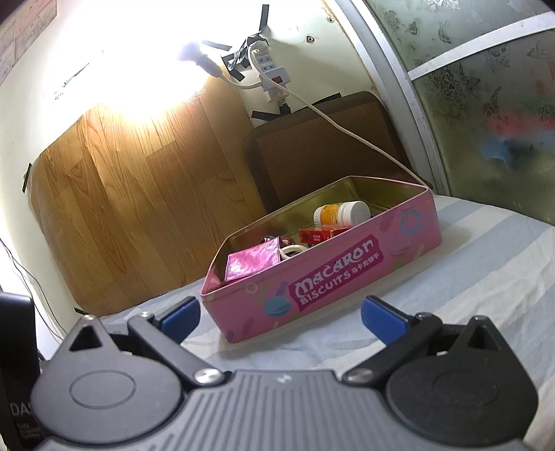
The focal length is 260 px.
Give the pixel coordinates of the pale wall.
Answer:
(42, 104)

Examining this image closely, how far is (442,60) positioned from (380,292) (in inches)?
18.43

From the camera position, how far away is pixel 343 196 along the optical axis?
535 millimetres

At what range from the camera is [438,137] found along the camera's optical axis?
0.481 metres

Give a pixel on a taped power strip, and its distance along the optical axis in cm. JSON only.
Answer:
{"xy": [270, 73], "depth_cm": 45.8}

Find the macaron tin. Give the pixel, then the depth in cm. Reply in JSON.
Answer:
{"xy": [322, 273], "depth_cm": 26.5}

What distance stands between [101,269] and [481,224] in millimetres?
858

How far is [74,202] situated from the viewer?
537mm

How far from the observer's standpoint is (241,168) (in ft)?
1.836

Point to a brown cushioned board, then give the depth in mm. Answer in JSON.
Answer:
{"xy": [322, 149], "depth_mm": 547}

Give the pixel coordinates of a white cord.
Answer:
(346, 132)

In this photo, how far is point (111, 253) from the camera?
586 millimetres

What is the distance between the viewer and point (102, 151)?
50.9 centimetres

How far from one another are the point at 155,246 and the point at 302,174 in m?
0.405

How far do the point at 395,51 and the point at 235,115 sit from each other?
42.1 cm

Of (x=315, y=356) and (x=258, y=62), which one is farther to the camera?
(x=258, y=62)

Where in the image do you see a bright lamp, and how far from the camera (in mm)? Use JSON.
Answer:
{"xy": [194, 55], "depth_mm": 403}

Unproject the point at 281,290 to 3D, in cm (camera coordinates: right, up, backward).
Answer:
(0.0, -5.2, -26.8)

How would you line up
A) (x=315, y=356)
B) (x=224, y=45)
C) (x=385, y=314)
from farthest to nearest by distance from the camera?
(x=224, y=45)
(x=315, y=356)
(x=385, y=314)

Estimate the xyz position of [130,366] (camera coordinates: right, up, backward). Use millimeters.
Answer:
(-40, -33, -53)

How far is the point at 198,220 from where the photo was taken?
587mm

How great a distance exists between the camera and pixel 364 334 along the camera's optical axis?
20.7 cm
